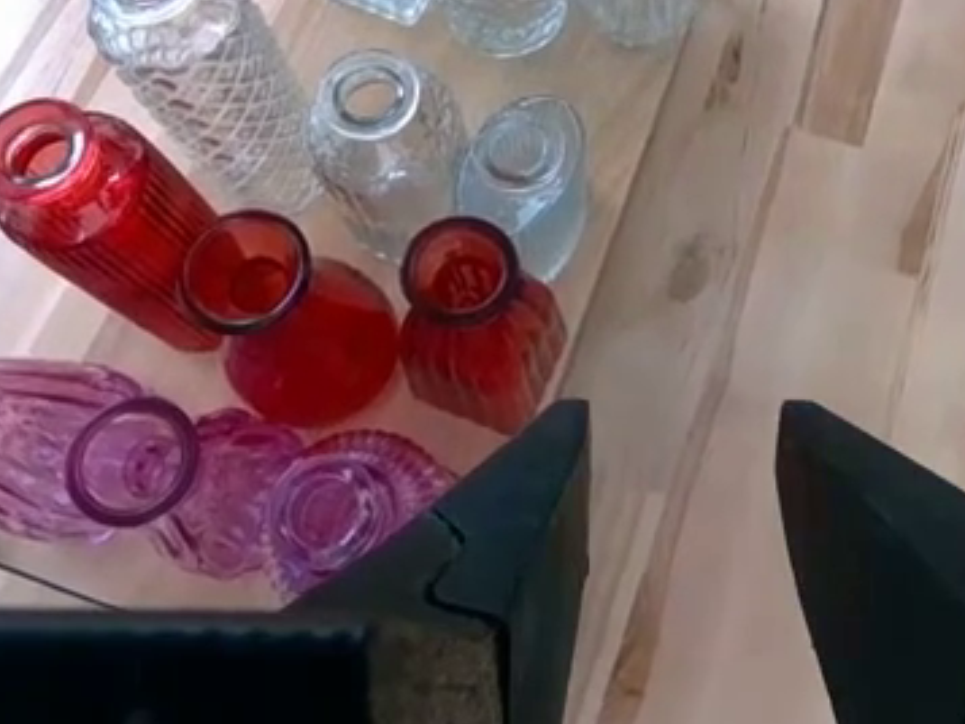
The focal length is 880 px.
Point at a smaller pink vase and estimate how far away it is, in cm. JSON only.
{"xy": [368, 482], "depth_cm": 24.8}
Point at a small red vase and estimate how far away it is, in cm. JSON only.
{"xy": [301, 312], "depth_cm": 29.9}
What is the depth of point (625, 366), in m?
0.425
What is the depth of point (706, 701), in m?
0.375
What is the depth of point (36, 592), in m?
0.376
